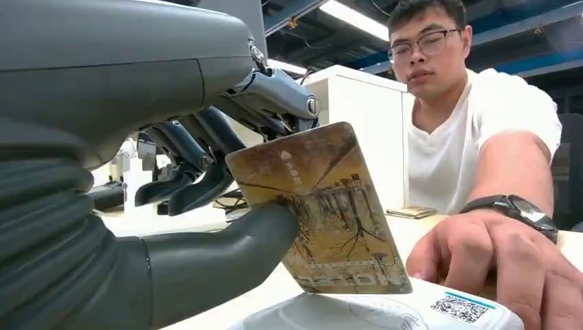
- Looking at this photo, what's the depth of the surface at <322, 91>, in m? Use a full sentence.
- Seen from the camera, the surface at <322, 91> lies at a depth of 0.482 m.
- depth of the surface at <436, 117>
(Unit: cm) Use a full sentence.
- From the viewpoint of this photo, the surface at <436, 117> is 64.7 cm away.
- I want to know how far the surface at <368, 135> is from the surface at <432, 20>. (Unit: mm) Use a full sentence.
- The 3D distance between the surface at <368, 135> and the surface at <432, 20> comes to 257 mm.
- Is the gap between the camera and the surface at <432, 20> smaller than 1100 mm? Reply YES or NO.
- YES.
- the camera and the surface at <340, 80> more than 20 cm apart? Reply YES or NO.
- YES.
